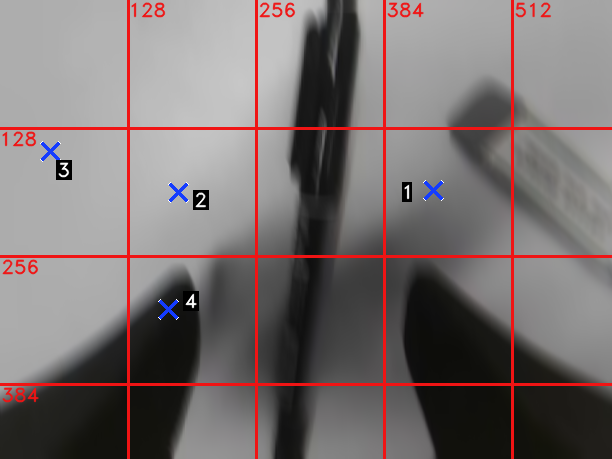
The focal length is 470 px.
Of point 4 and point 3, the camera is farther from point 3.
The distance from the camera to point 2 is 0.12 metres.
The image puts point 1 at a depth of 0.12 metres.
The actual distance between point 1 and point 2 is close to 0.07 metres.
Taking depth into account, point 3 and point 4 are 0.06 metres apart.
